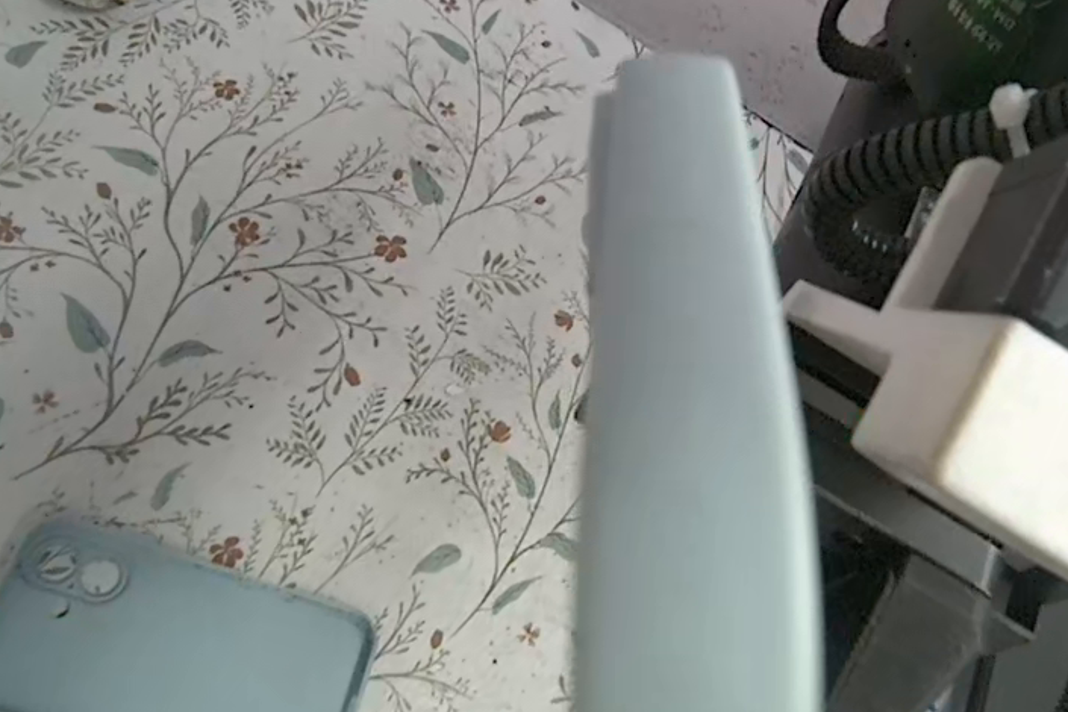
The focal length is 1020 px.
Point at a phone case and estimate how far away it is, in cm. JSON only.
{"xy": [688, 497], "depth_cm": 6.4}
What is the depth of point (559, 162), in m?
0.654
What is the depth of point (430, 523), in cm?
49.9
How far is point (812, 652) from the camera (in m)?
0.061
